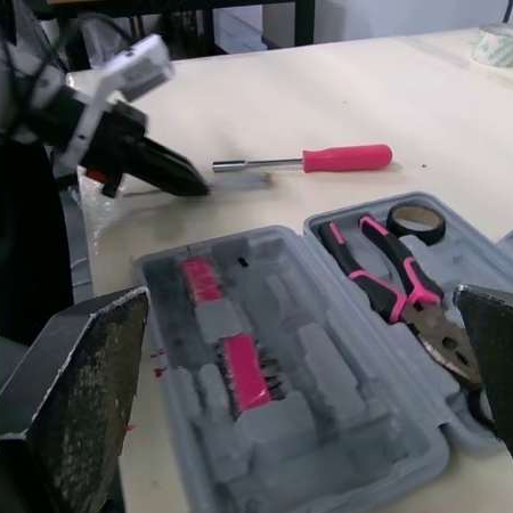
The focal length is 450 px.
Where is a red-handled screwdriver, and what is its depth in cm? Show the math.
Pixel: (372, 156)
Endpoints: (213, 169), (392, 155)
Apparent span = √((392 − 213)² + (169 − 155)²) = 180 px
True span ≈ 16.6 cm
Depth = focal length × true span / apparent span = 450 × 16.6 / 180 = 41.5 cm
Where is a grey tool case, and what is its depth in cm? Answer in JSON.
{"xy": [367, 421], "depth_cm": 22.2}
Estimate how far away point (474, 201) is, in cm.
37.4
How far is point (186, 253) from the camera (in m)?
0.310
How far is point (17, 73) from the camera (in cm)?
31.4
